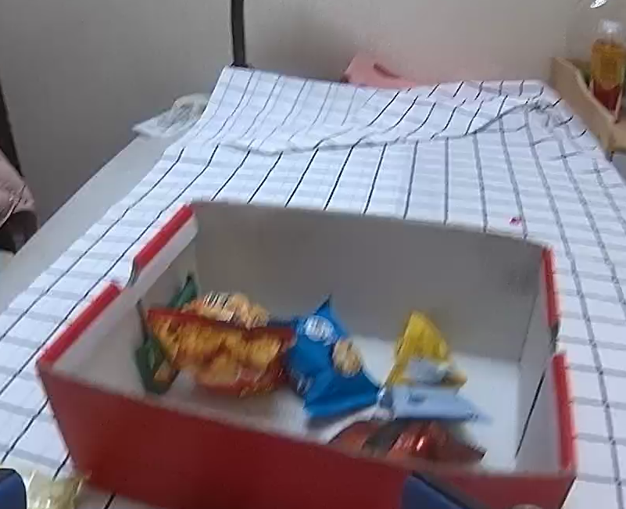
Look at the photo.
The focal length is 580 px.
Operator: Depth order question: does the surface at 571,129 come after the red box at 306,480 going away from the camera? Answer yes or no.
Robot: yes
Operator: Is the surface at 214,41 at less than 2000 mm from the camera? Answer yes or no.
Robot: yes
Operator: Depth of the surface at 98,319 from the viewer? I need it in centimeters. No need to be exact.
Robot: roughly 34 cm
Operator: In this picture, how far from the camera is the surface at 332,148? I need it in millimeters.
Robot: roughly 871 mm
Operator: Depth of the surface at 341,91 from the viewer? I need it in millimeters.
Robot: roughly 1041 mm
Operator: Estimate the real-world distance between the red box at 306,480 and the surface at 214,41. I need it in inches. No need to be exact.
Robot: roughly 43 in
